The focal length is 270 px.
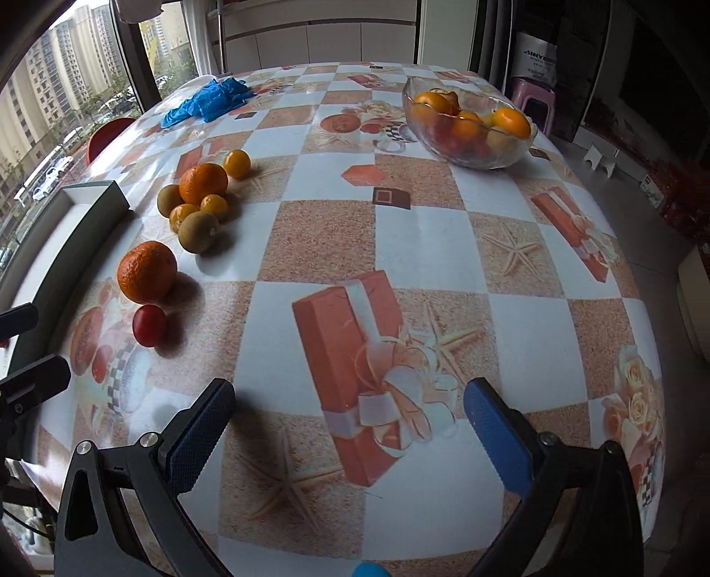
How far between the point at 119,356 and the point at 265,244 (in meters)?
0.119

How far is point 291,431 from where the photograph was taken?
106 millimetres

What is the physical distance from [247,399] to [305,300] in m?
0.057

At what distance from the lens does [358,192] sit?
177 millimetres

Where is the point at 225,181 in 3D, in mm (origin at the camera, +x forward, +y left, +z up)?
(168, 88, 88)

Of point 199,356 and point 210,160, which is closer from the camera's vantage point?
point 199,356

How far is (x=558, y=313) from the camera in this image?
129 mm

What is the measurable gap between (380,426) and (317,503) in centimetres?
4.4

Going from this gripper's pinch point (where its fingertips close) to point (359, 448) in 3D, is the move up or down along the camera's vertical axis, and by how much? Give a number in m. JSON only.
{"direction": "down", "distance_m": 0.024}

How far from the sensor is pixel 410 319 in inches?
5.17

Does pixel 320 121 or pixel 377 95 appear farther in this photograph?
pixel 377 95

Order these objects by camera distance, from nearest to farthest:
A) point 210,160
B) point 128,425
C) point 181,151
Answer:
point 128,425
point 210,160
point 181,151

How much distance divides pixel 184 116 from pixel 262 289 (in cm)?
38.5

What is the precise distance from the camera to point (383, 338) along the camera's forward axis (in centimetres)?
12.7

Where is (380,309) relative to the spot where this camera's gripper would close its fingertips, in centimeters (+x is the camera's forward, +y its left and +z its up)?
(0.5, -1.5, 3.4)

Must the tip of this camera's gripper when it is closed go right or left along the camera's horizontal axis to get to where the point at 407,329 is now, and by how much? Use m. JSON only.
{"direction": "right", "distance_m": 0.027}

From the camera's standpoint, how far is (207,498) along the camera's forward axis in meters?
0.089

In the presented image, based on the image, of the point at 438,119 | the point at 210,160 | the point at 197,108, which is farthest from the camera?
the point at 197,108

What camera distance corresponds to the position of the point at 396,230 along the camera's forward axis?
0.159 m

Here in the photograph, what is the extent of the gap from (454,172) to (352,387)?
0.184 meters

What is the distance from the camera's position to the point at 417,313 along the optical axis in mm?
133

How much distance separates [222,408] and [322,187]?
15.3 centimetres

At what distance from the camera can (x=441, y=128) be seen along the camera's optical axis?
16.4 centimetres

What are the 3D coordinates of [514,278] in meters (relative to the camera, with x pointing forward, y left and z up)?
(0.142, -0.100, 0.015)

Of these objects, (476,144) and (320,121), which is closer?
(476,144)

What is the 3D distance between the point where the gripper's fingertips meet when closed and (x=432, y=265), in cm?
7.6

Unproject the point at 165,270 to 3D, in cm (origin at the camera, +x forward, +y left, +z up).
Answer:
(12.7, 10.2, 1.9)
